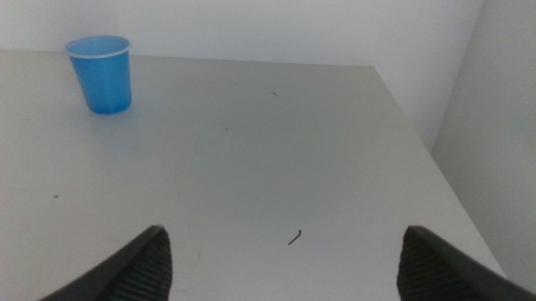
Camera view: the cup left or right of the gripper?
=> Easy: left.
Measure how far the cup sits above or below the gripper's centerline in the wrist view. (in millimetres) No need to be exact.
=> About 22 mm up.
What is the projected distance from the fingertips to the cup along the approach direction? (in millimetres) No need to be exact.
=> 364 mm.
